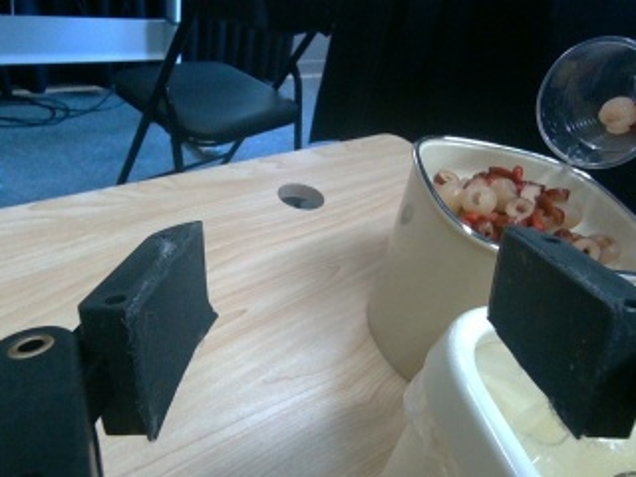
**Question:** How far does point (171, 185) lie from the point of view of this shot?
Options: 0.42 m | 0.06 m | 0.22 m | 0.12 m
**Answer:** 0.42 m

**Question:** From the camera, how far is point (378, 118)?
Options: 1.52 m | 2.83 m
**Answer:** 1.52 m

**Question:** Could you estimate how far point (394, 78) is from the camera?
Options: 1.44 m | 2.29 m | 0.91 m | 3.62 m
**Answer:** 1.44 m

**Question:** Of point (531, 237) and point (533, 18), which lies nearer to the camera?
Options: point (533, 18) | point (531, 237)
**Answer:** point (531, 237)

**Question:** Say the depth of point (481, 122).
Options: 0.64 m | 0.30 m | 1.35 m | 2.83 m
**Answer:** 1.35 m

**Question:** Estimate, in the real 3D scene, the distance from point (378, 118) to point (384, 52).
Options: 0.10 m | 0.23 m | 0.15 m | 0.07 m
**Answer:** 0.23 m

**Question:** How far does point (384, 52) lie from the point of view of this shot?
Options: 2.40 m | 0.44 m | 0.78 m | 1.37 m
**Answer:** 1.37 m

